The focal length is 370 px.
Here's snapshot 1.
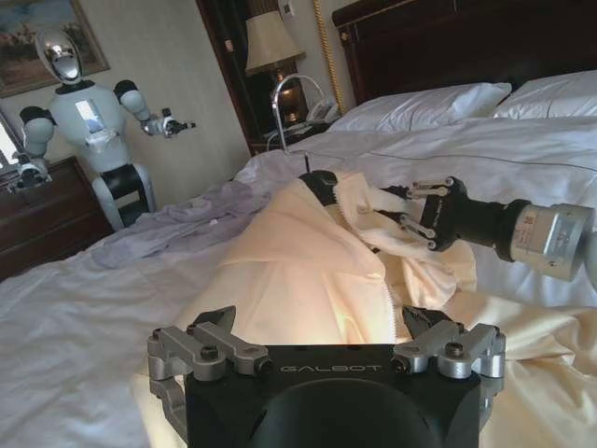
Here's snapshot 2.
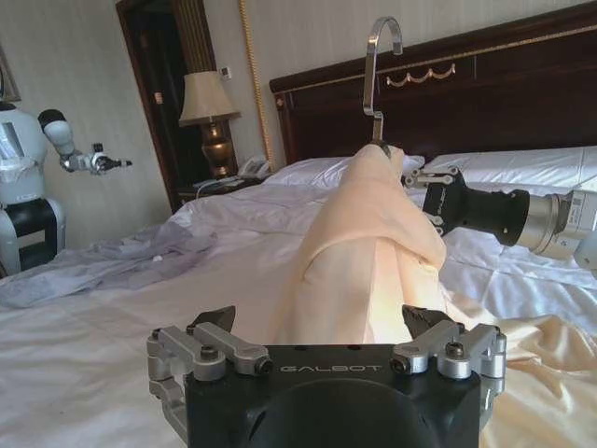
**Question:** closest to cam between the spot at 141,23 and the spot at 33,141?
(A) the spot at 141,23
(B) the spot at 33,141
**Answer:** (B)

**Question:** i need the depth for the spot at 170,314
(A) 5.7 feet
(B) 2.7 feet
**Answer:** (B)

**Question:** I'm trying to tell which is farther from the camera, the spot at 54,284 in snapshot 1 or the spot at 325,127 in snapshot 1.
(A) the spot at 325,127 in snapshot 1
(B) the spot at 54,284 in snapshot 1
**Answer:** (A)

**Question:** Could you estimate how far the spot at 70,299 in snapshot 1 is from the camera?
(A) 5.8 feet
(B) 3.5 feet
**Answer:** (B)

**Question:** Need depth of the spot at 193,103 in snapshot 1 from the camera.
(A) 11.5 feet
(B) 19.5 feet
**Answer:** (A)

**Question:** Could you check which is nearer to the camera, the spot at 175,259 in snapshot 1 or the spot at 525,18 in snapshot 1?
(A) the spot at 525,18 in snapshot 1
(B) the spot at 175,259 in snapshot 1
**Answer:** (B)

